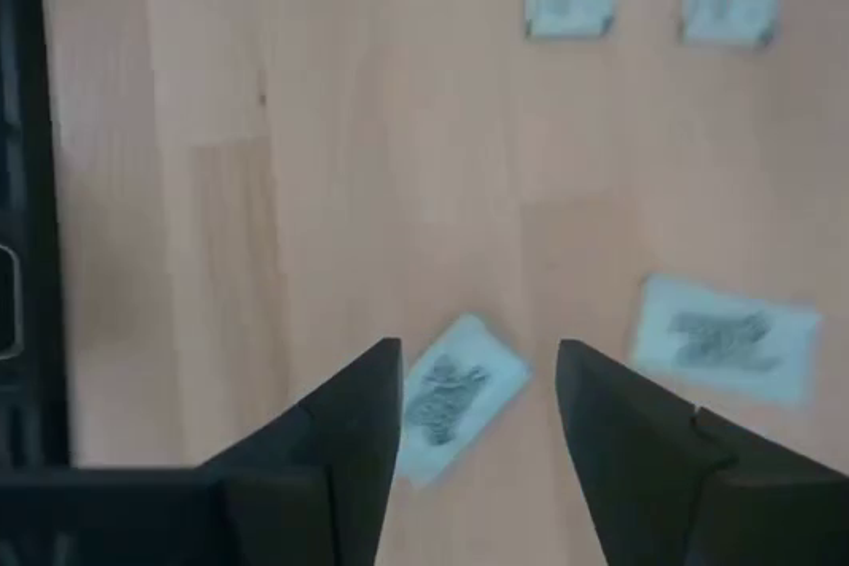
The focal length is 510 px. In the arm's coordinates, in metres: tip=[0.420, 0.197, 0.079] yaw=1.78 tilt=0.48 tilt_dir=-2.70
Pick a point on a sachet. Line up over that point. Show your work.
Sachet: pixel (458, 390)
Going straight down, the gripper lands at: (486, 351)
Gap right in the picture ≈ -0.011 m
Gap up in the picture ≈ -0.015 m
Picture right, in the arm's axes = (cos(yaw), sin(yaw)) = (cos(1.78), sin(1.78)) = (-0.208, 0.978)
Picture up, in the arm's axes = (-sin(yaw), cos(yaw)) = (-0.978, -0.208)
Move = gap right × picture right + gap up × picture up = -0.011 × (-0.208, 0.978) + (-0.015) × (-0.978, -0.208) = (0.017, -0.008) m
New position = tip + move = (0.420, 0.197) + (0.017, -0.008) = (0.437, 0.189) m
Length of the move = √(0.017² + (-0.008)²) = 0.019 m
Lined up to begin with (within 0.02 m)? 0.019 < 0.02, so yes
